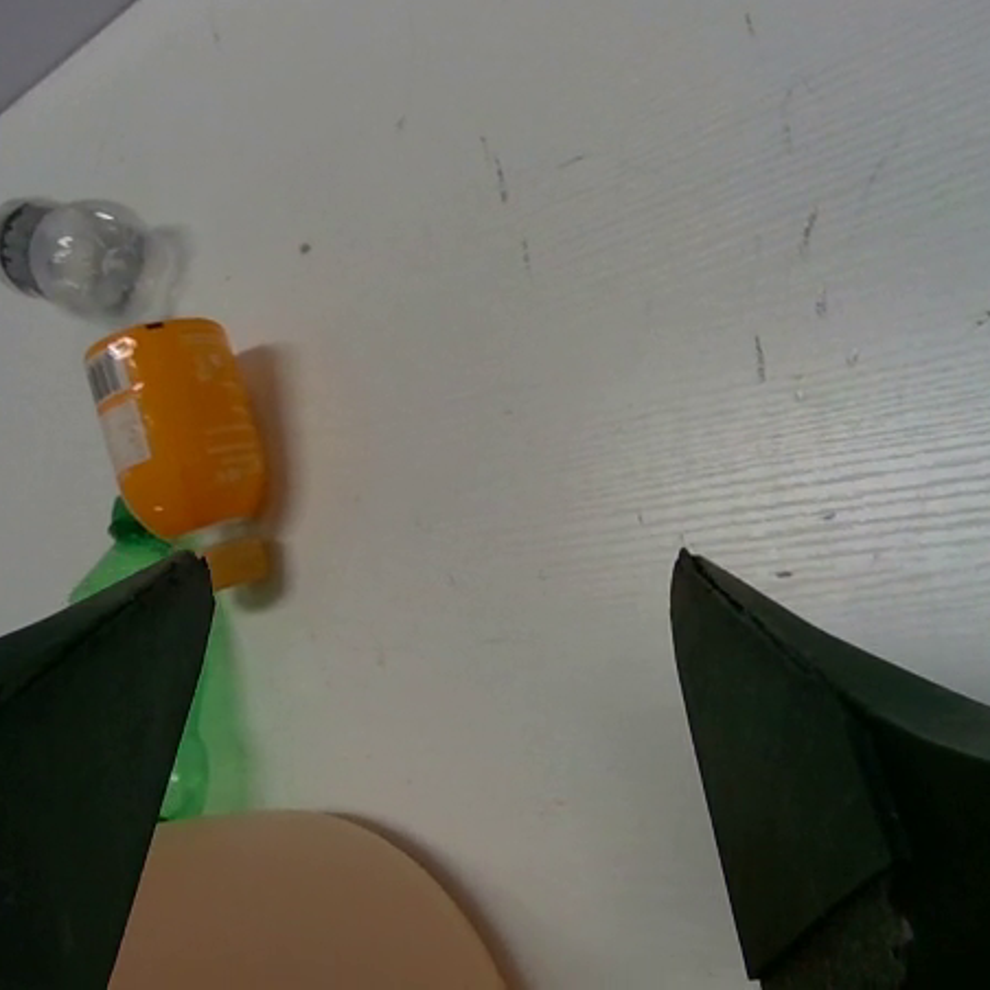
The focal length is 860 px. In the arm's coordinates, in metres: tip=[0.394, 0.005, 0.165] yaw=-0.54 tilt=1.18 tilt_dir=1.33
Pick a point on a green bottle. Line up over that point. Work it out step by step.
Green bottle: at (209, 776)
Where the gripper would land: (733, 610)
Error right in the image ≈ -0.253 m
Error up in the image ≈ -0.071 m
Image right, in the arm's axes = (cos(yaw), sin(yaw)) = (cos(-0.54), sin(-0.54)) = (0.858, -0.514)
Image up, in the arm's axes = (-sin(yaw), cos(yaw)) = (0.514, 0.858)
Move = error right × image right + error up × image up = -0.253 × (0.858, -0.514) + (-0.071) × (0.514, 0.858) = (-0.254, 0.069) m
New position = tip + move = (0.394, 0.005) + (-0.254, 0.069) = (0.140, 0.074) m
Distance to move = √((-0.254)² + 0.069²) = 0.263 m
Lined up to begin with (within 0.02 m)? 0.263 ≥ 0.02, so no
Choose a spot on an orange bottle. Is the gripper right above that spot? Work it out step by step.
Orange bottle: at (165, 382)
Where the gripper would land: (733, 610)
Error right in the image ≈ -0.214 m
Error up in the image ≈ 0.096 m
Image right, in the arm's axes = (cos(yaw), sin(yaw)) = (cos(-0.54), sin(-0.54)) = (0.858, -0.514)
Image up, in the arm's axes = (-sin(yaw), cos(yaw)) = (0.514, 0.858)
Move = error right × image right + error up × image up = -0.214 × (0.858, -0.514) + 0.096 × (0.514, 0.858) = (-0.134, 0.192) m
New position = tip + move = (0.394, 0.005) + (-0.134, 0.192) = (0.260, 0.197) m
Distance to move = √((-0.134)² + 0.192²) = 0.234 m
Lined up (within 0.02 m)? 0.234 ≥ 0.02, so no
